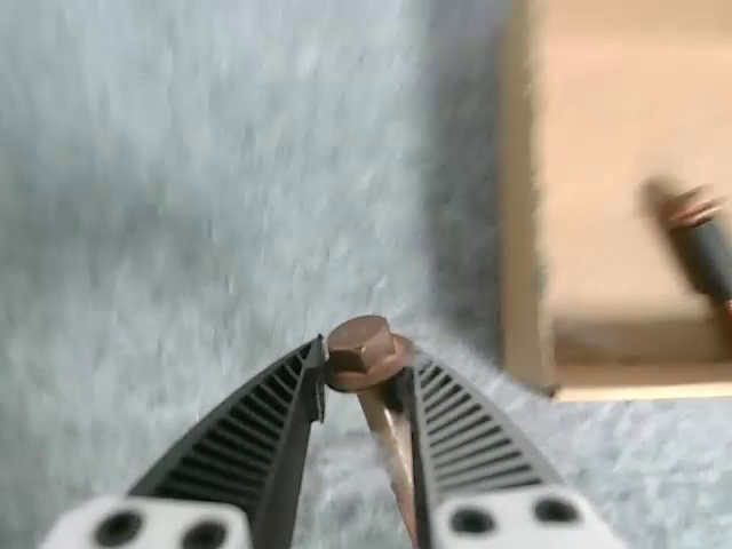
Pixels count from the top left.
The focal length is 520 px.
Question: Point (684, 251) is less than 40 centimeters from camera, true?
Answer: Yes

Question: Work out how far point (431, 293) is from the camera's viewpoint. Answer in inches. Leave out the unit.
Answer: 8.4

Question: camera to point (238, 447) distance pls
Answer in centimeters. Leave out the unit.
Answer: 9.0

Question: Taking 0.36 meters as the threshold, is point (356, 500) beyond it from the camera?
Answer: No

